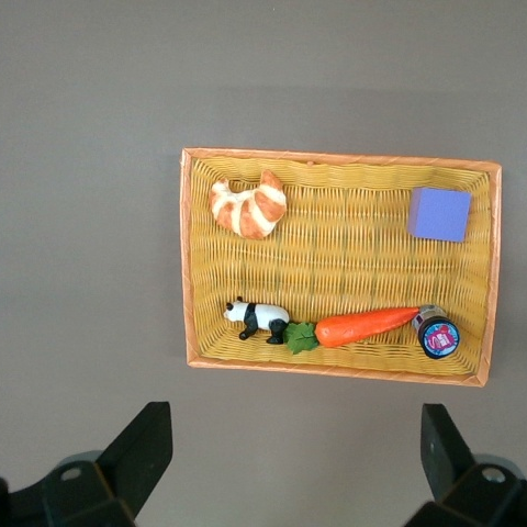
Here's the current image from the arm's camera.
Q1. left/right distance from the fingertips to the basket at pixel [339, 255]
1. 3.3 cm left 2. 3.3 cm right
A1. 2.

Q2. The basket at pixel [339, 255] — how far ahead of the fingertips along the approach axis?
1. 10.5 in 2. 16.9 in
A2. 2.

